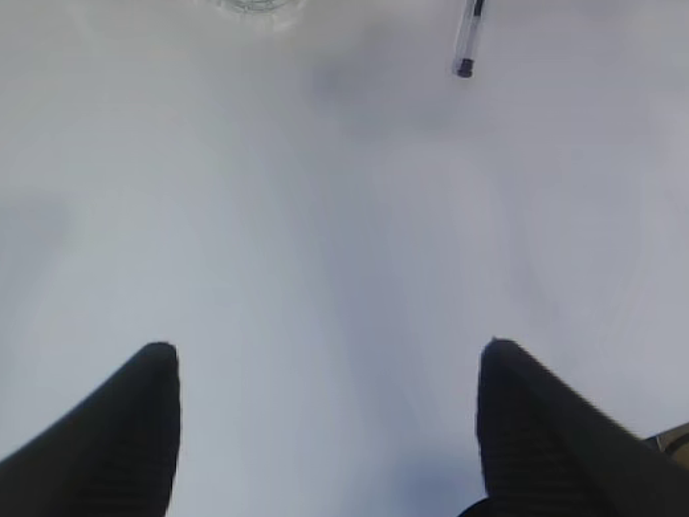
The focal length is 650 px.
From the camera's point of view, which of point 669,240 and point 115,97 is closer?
point 115,97

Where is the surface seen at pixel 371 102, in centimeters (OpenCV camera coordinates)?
(1.6, -9.0, 37.1)

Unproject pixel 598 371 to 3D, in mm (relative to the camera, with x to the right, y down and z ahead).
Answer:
(143, 63, 382)

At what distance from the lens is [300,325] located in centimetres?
35.9

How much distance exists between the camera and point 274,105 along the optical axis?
1.191ft

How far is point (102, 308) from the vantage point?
1.132ft

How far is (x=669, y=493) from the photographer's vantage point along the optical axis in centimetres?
7.5

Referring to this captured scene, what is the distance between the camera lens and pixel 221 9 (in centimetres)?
36.2

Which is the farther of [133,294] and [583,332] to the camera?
[583,332]

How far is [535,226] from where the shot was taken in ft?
1.251

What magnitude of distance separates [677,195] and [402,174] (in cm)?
16.5

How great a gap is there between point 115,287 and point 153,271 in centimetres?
2.1

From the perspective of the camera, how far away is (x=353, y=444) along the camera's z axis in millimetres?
361

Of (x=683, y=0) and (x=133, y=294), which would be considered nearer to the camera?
(x=133, y=294)

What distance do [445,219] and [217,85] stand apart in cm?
15.0

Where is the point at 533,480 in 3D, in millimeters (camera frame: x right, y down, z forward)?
(27, 32, 97)

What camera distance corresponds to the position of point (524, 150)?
1.256ft

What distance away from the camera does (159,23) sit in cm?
35.6

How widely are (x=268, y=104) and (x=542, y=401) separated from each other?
296mm

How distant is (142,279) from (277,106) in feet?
0.397

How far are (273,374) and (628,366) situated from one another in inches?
7.93
